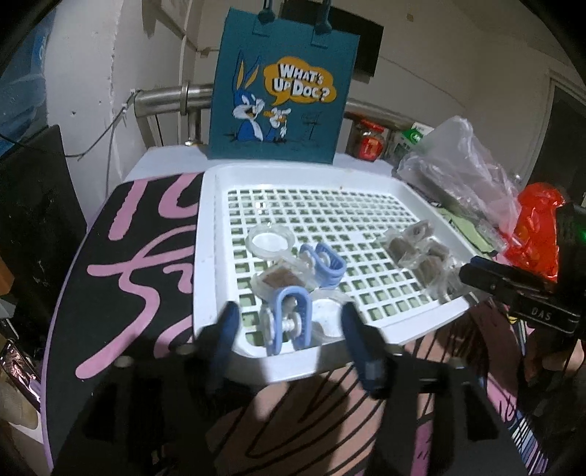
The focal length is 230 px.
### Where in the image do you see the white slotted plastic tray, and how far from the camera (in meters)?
<311, 172>, 0.306 meters

